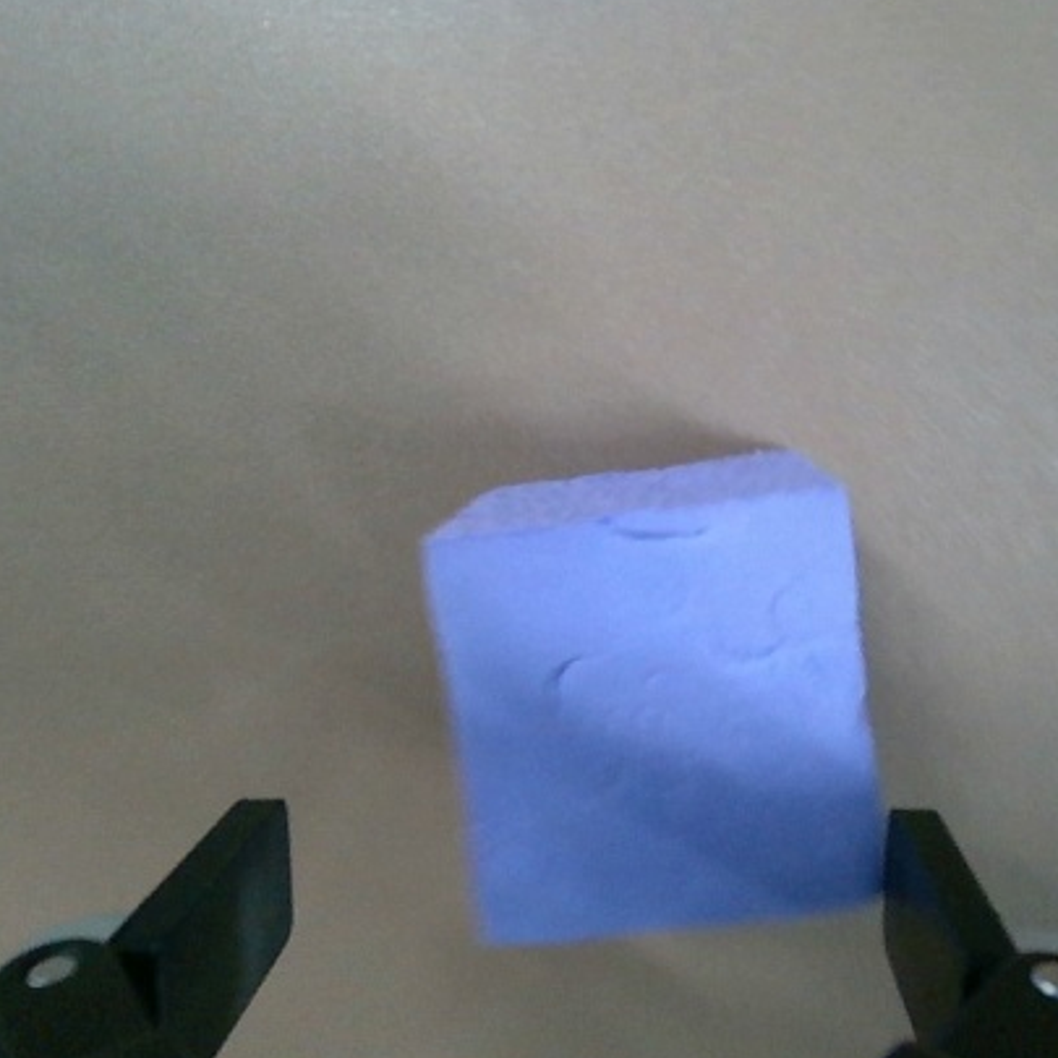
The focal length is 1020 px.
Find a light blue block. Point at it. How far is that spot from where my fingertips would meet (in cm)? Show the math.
Where the fingertips would meet: pixel (589, 859), depth ≈ 16.4 cm
Light blue block: pixel (649, 633), depth ≈ 13.1 cm
Forward = object depth − fingertip depth = 13.1 − 16.4 = -3.3 cm
Right of the fingertips ≈ 1.0 cm
Down from the fingertips ≈ -4.2 cm
Distance = √(forward² + right² + down²) = √((-3.3)² + 1.0² + (-4.2)²) = 5.4 cm
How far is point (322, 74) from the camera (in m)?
0.18
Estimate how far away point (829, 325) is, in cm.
18.6
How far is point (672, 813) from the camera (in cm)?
13.3
